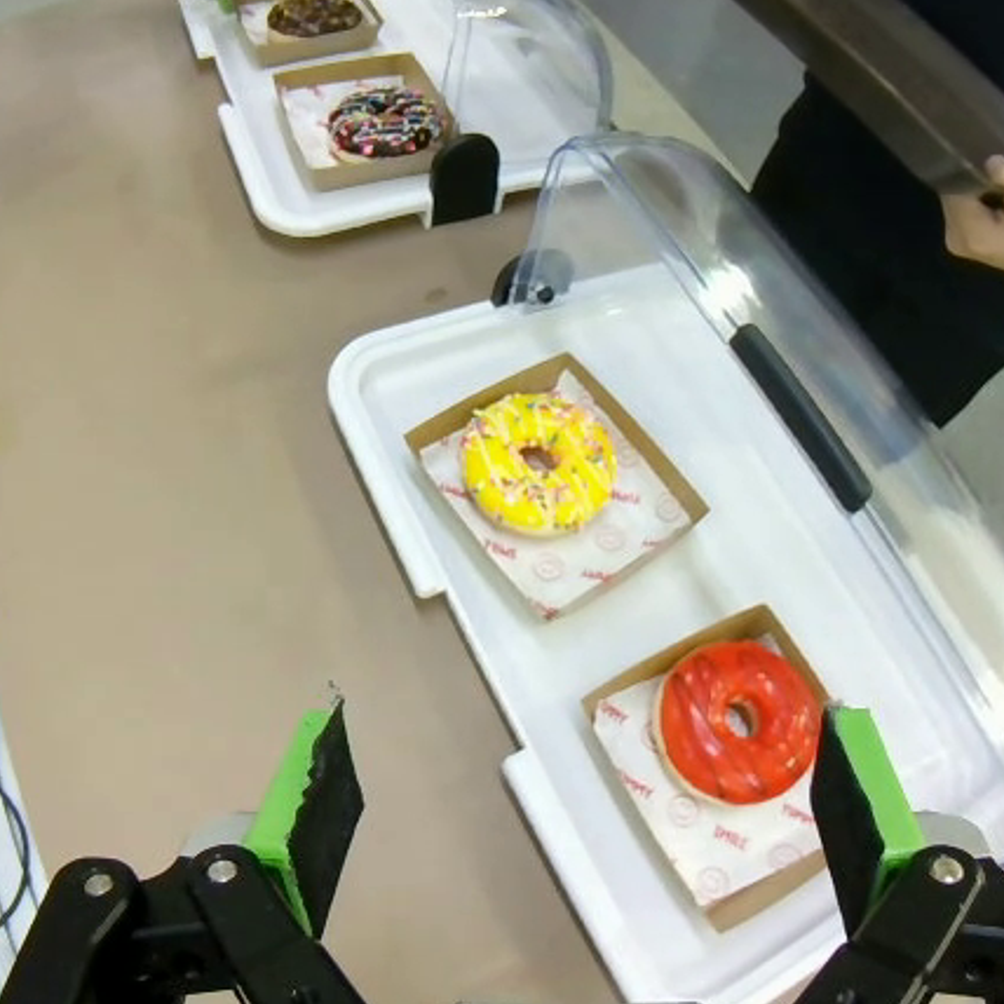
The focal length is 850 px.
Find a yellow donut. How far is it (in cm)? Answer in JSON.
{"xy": [536, 451], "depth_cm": 51.0}
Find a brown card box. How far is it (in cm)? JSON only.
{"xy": [749, 625], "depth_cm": 48.1}
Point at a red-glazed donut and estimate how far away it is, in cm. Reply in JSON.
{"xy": [723, 686], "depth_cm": 45.1}
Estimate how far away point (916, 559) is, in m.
0.337
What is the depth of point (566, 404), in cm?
53.6
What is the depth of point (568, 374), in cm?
54.8
